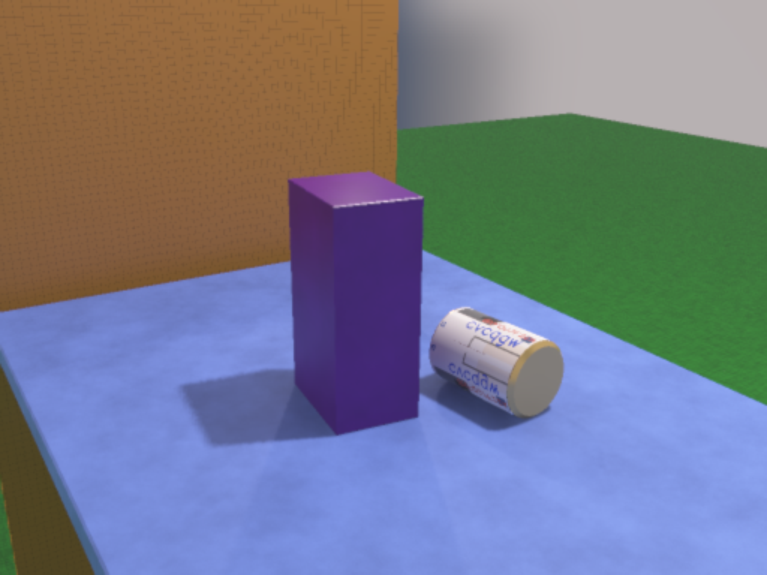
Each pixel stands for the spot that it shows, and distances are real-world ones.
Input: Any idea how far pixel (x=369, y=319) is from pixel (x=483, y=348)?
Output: 11.7 centimeters
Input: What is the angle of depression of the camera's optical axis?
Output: 20 degrees
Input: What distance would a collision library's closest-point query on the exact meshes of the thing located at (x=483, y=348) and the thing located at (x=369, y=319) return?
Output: 3.6 centimeters
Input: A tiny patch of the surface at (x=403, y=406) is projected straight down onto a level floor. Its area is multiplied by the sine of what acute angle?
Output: 0 degrees
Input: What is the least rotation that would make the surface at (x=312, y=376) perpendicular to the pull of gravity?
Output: 90 degrees
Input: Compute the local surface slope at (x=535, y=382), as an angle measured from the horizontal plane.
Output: 90 degrees
